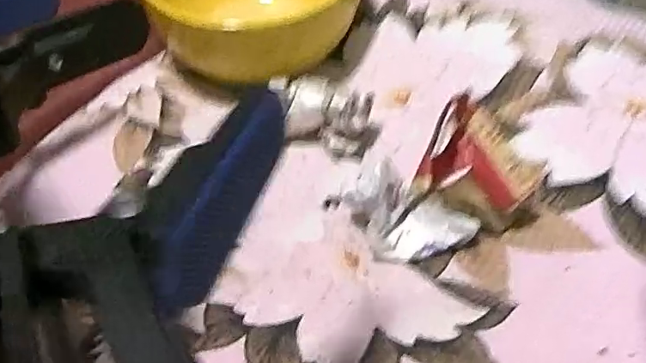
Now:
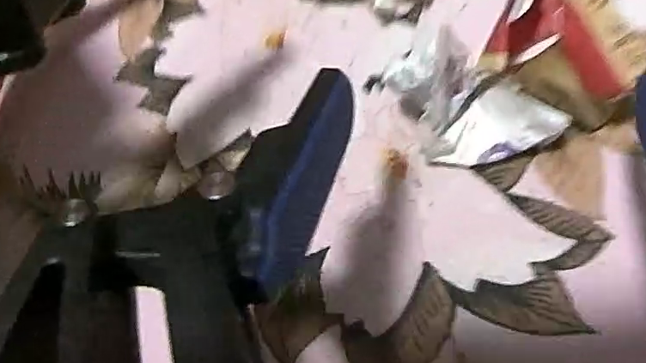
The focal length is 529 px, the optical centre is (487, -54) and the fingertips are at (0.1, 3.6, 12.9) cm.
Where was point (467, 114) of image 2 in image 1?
[403, 223]
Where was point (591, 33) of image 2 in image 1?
[493, 164]
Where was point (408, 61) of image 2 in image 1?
[358, 183]
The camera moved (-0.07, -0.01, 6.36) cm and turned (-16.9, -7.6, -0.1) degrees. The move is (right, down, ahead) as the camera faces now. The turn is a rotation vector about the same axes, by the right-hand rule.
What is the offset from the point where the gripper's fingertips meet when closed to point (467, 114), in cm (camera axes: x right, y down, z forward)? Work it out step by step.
Same point in image 1: (403, 223)
Lens distortion: too large to triangulate
Depth by eye ≈ 16.3 cm
Right of the camera ≈ -0.7 cm
Down from the camera ≈ 5.4 cm
Offset = (right, down, depth) − fingertips = (-0.7, 5.4, 16.3) − (0.1, 3.6, 12.9) = (-0.8, 1.8, 3.4) cm
Between the fingers? no
